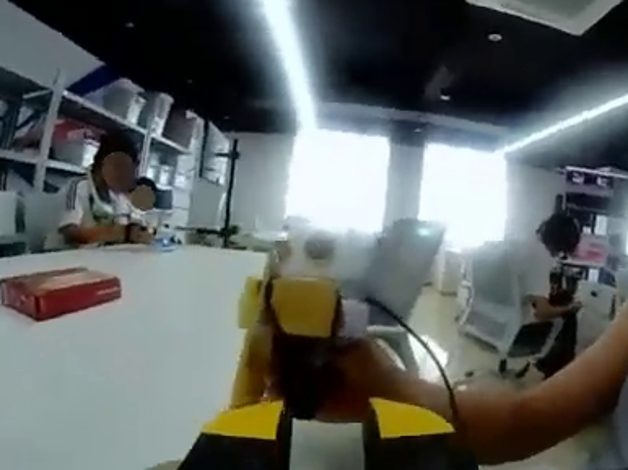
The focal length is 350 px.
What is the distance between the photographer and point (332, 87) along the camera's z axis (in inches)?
167.48

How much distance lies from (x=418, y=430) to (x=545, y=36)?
3.379m

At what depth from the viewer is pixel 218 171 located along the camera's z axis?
2323 millimetres

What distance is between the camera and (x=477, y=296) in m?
1.946

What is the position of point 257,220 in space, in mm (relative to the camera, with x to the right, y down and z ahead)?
(-854, -223, 5206)

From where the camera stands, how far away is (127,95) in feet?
10.175

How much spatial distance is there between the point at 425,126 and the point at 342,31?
8.411ft

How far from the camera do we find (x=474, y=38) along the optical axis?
2565mm

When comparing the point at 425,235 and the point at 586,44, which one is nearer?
the point at 425,235

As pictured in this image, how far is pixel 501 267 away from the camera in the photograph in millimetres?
1725

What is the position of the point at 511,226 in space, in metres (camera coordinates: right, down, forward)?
(3.206, -0.151, 4.973)

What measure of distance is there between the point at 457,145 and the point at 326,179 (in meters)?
2.211

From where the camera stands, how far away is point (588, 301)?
67.57 inches

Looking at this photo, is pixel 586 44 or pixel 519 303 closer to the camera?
pixel 519 303

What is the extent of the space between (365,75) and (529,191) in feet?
11.284

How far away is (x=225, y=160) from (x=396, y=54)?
2.158 metres

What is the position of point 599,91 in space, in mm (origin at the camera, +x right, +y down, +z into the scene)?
(3081, -1622, 2564)

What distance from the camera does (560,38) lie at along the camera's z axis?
206.6 cm

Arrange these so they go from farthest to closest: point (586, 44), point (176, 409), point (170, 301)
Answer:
point (586, 44), point (170, 301), point (176, 409)

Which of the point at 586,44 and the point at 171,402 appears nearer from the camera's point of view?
the point at 171,402

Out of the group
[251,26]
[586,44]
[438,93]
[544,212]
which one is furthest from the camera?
[544,212]

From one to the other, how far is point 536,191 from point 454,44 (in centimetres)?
344.7

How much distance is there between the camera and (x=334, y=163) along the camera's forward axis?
522.9 cm
